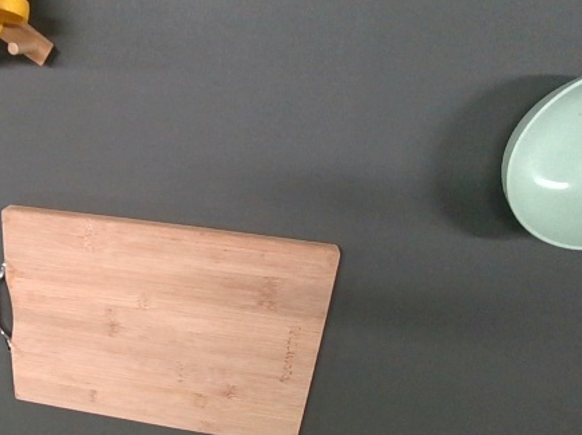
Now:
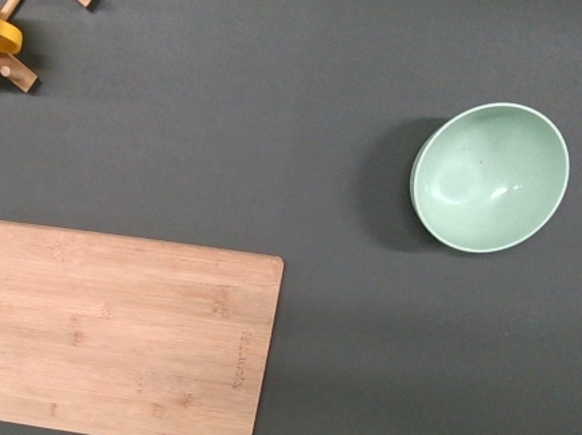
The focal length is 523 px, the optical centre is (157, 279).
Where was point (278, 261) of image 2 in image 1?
[334, 250]
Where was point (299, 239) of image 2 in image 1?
[359, 225]
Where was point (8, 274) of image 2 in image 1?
[38, 264]
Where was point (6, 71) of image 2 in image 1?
[13, 49]
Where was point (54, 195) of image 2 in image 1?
[81, 178]
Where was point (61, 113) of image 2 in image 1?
[83, 86]
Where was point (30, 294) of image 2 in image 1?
[62, 284]
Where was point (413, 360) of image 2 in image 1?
[488, 356]
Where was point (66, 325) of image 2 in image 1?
[101, 316]
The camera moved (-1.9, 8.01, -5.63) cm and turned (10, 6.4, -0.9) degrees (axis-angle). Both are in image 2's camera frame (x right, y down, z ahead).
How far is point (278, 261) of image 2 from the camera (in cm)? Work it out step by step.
In image 1: (334, 250)
Lens distortion: small
Without the rotation = (334, 250) rotated by (-10, -6.4, 0.9) degrees = (271, 343)
Disparity in y = 343 − 261 = 82 px
Pixels from centre = 343 − 279 = 64 px
Depth = (focal length × move down − pixels from centre × move ahead) ÷ disparity = (523 × 8.01 − 64 × (-5.63)) ÷ 82 = (4189.23 − (-360.32)) ÷ 82 = 4549.55 ÷ 82 = 55.5 cm
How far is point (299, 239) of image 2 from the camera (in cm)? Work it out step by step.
In image 1: (359, 225)
Lens distortion: small
Without the rotation = (359, 225) rotated by (-10, -6.4, 0.9) degrees = (294, 320)
Disparity in y = 320 − 239 = 81 px
Pixels from centre = 320 − 279 = 41 px
Depth = (focal length × move down − pixels from centre × move ahead) ÷ disparity = (523 × 8.01 − 41 × (-5.63)) ÷ 81 = (4189.23 − (-230.83)) ÷ 81 = 4420.06 ÷ 81 = 54.6 cm
